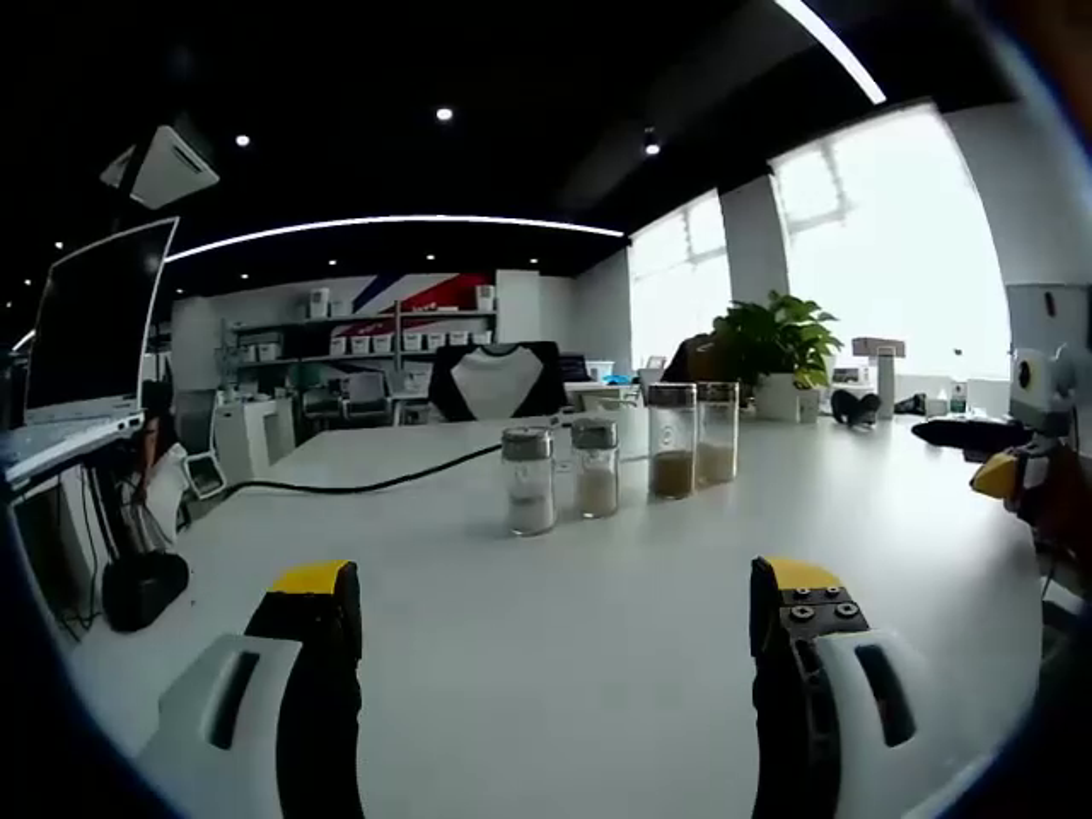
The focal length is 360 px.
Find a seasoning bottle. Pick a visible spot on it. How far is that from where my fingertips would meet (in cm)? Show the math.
Where the fingertips would meet: pixel (551, 546), depth ≈ 12.4 cm
Seasoning bottle: pixel (673, 401), depth ≈ 35.8 cm
Ahead = object depth - fingertip depth = 35.8 - 12.4 = 23.4 cm
Right of the fingertips ≈ 12.1 cm
Down from the fingertips ≈ -5.7 cm
Total distance = sqrt(ahead^2 + right^2 + down^2) = sqrt(23.4^2 + 12.1^2 + (-5.7)^2) = 27.0 cm
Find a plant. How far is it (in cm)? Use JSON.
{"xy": [782, 336], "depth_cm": 79.9}
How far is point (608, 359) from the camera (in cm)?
487.3
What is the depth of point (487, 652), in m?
0.149
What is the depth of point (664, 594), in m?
0.196
